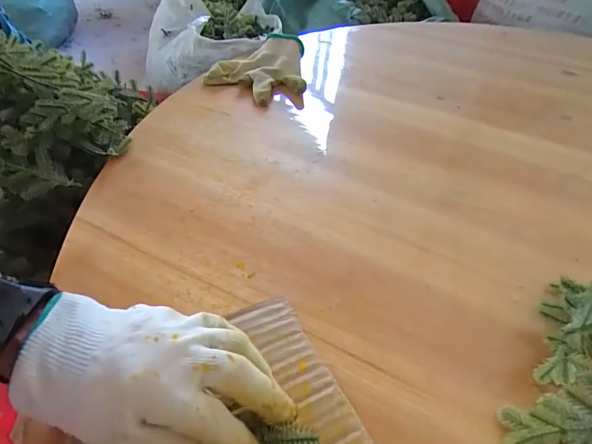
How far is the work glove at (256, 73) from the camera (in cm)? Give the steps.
Edge pixels: (203, 82), (306, 82)
True size ≈ 15.6 cm
Size in pixels = 306 − 203 = 103 px
Focal length ≈ 410 px
Depth = focal length × true size / size in pixels = 410 × 15.6 / 103 = 62.1 cm
